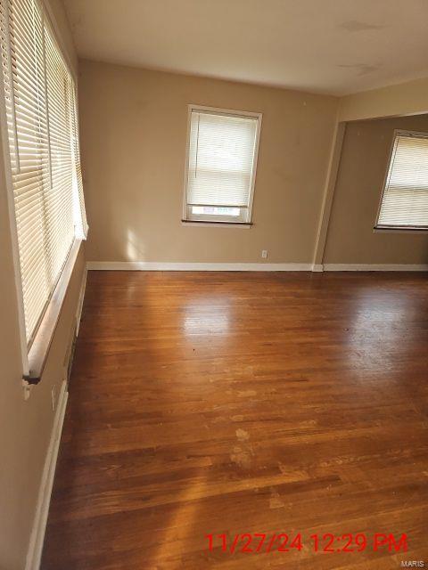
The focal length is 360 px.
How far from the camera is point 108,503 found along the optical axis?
5.32 ft

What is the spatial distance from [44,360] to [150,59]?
366cm

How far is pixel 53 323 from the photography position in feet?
5.59

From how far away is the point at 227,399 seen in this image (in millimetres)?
2434

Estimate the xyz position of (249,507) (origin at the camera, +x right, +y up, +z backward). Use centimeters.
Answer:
(16, -103, -167)

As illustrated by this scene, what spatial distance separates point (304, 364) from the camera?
2.95m

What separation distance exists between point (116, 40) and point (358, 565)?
13.7 feet

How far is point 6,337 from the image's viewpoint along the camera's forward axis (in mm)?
1060

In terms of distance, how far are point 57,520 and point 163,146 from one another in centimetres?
419

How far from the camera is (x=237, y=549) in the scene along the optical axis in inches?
58.2

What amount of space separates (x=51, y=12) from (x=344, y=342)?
129 inches

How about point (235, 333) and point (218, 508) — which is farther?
point (235, 333)

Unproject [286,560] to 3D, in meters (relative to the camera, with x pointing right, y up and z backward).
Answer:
(0.29, -1.12, -1.45)

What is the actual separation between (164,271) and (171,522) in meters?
3.82

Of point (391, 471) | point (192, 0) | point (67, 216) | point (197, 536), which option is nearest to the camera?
point (197, 536)

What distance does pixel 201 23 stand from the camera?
2.71 m

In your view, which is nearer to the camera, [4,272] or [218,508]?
[4,272]

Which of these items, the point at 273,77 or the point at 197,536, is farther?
the point at 273,77

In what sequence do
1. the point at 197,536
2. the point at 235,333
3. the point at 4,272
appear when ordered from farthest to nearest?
the point at 235,333, the point at 197,536, the point at 4,272

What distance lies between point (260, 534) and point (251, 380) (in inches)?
46.6

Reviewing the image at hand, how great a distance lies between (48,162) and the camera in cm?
194

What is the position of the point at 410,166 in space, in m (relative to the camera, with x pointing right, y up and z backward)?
(3.03, 1.82, -5.55)

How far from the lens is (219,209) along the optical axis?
5.13 m
